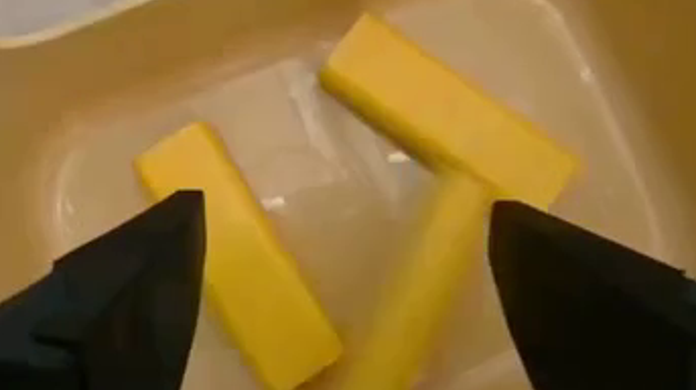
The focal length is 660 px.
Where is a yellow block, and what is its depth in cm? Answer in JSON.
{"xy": [272, 313], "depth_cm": 17.7}
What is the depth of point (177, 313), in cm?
8.2
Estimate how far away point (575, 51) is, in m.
0.198
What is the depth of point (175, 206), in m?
0.096
